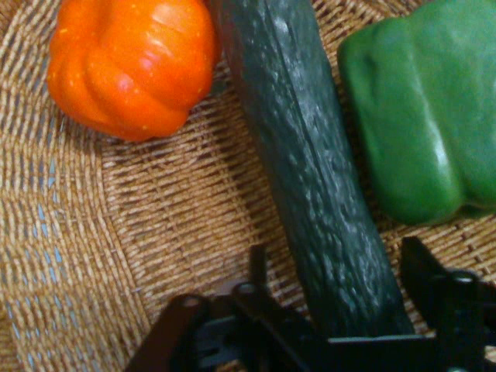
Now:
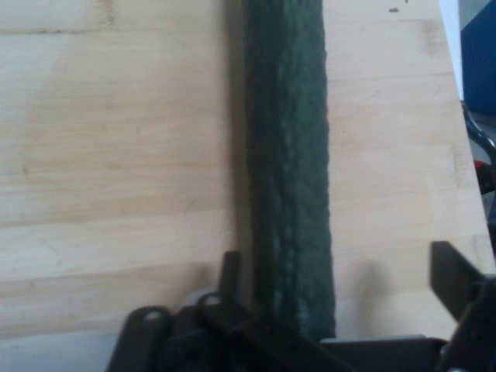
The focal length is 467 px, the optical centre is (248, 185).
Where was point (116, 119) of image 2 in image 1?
out of view
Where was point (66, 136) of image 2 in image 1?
out of view
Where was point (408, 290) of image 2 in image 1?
out of view
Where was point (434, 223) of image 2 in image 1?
out of view
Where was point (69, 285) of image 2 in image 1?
out of view
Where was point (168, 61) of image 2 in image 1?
out of view
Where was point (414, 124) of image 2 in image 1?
out of view
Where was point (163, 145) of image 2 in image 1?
out of view
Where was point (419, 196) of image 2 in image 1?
out of view
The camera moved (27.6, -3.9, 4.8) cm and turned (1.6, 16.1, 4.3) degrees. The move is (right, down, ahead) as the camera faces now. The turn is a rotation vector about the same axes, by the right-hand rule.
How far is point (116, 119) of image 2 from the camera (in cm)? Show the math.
Same point in image 1: out of view, so can't triangulate
Depth ~ 22.3 cm
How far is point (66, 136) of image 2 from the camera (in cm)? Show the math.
Same point in image 1: out of view, so can't triangulate
Depth ~ 21.8 cm
